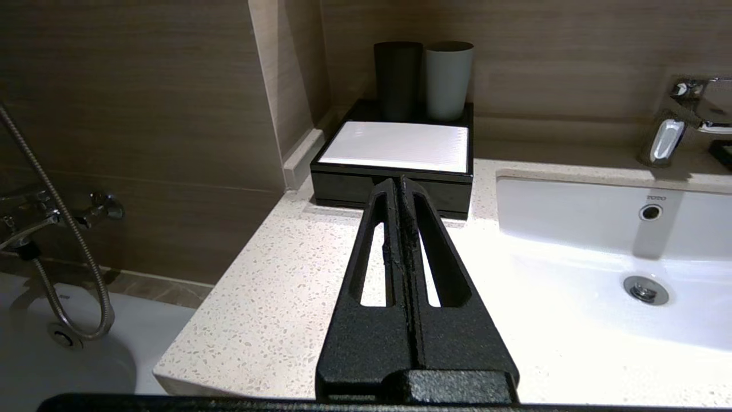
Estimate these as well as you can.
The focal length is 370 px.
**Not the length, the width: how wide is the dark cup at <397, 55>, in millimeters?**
I'd say 69 millimeters.

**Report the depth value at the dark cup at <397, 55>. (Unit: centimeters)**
About 56.1 centimeters.

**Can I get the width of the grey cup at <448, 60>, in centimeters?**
6.5 centimeters or so.

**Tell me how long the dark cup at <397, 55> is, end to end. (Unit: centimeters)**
Roughly 12.0 centimeters.

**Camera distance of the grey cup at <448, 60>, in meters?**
0.550 meters or so.

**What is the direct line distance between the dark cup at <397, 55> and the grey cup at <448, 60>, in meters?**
I'd say 0.077 meters.

